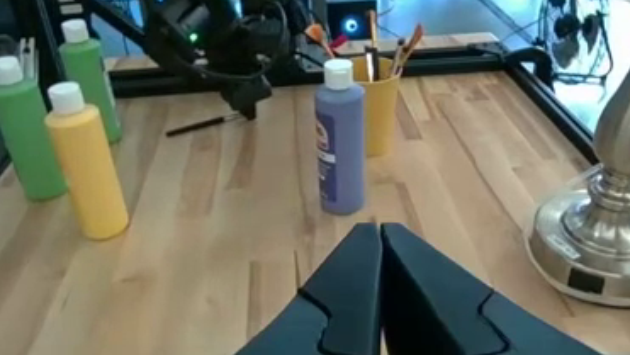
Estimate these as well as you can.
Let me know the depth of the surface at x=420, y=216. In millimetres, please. 583 millimetres
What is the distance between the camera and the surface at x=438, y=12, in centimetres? 350.2 centimetres
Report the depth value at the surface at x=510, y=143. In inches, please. 27.4 inches
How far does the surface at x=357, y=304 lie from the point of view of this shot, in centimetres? 7.2 centimetres
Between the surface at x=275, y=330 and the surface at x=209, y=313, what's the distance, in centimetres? 44.2 centimetres
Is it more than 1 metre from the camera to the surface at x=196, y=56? No
